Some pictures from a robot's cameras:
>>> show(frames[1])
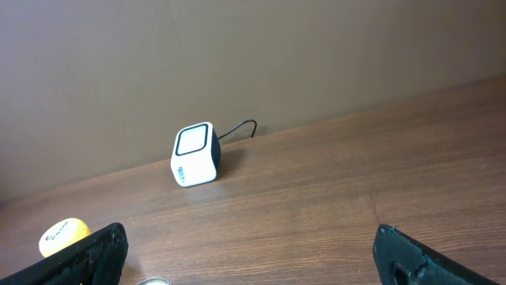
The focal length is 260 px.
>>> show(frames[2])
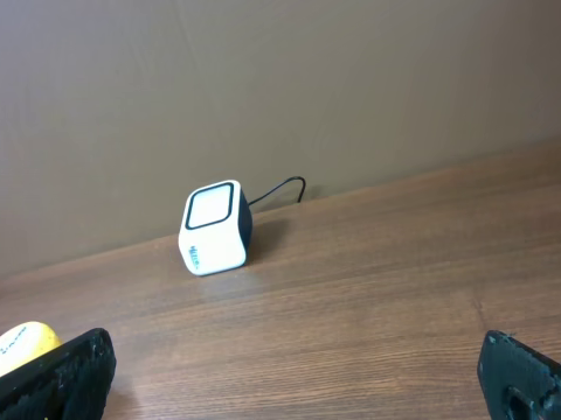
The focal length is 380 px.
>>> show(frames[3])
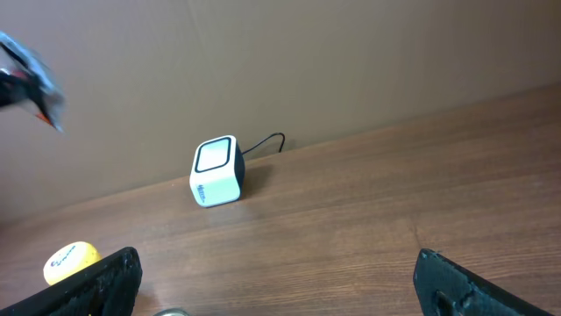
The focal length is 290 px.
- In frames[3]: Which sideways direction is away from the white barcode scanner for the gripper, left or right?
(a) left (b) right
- (b)
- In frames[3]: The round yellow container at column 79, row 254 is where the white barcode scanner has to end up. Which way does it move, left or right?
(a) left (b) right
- (a)
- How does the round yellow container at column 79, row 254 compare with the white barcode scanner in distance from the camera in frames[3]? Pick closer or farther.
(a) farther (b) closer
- (b)
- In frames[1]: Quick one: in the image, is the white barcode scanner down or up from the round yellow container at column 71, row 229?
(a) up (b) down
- (a)
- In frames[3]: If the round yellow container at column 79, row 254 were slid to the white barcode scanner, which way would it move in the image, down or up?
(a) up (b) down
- (a)
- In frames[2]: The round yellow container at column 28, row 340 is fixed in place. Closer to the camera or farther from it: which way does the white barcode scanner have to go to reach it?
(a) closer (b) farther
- (a)
